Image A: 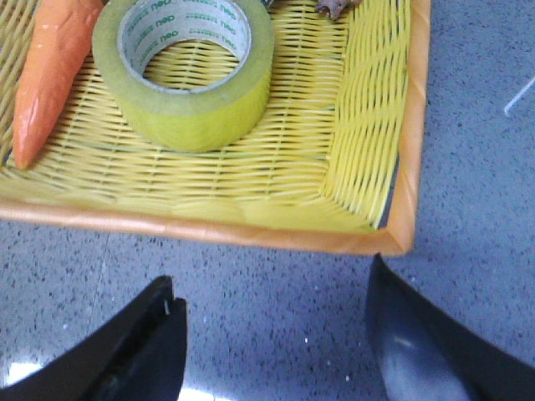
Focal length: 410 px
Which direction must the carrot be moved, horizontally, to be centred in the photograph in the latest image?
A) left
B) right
B) right
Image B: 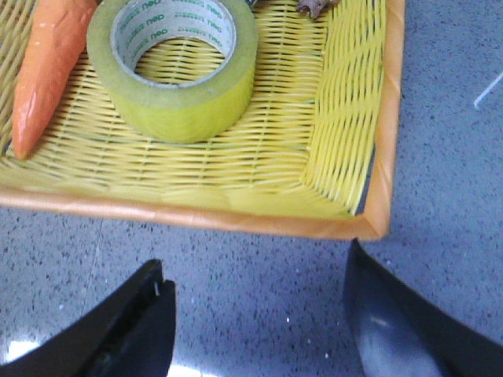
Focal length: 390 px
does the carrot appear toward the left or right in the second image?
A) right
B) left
B) left
